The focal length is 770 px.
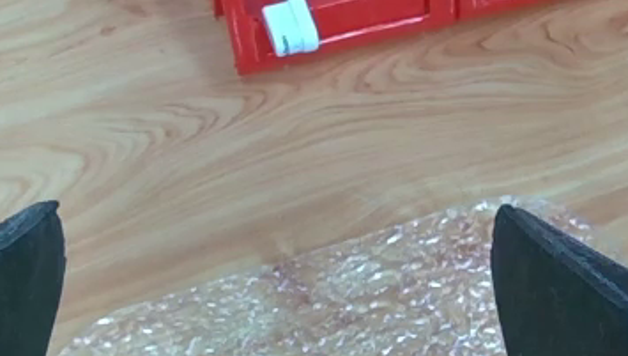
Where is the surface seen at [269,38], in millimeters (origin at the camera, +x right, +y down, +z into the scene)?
(-22, -68, 369)

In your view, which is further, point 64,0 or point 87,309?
point 64,0

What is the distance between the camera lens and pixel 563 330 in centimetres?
11.5

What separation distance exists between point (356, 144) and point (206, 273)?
10.4 centimetres

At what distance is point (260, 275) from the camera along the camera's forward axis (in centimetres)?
37.7

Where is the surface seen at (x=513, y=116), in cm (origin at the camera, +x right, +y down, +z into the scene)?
(10.8, -3.4, 41.9)

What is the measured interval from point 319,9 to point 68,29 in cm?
14.6

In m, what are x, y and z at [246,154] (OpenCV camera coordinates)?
(-0.036, -0.012, 0.400)

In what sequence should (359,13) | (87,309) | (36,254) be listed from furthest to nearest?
(359,13) → (87,309) → (36,254)

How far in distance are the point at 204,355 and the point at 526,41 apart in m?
0.247

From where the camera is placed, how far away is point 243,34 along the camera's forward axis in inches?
14.79

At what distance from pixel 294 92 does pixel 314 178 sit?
1.98 inches

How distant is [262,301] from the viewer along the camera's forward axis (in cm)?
37.2

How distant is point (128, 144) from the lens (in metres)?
0.398

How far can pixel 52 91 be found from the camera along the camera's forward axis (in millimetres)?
407

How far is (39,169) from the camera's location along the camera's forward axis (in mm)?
390

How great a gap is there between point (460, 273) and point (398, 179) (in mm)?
57

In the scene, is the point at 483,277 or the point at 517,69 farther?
the point at 517,69

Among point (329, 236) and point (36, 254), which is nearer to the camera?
point (36, 254)

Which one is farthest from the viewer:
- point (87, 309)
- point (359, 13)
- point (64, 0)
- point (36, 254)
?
point (64, 0)

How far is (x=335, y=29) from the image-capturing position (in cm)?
39.4

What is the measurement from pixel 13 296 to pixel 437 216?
0.295 m

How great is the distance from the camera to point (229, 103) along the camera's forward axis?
0.410m
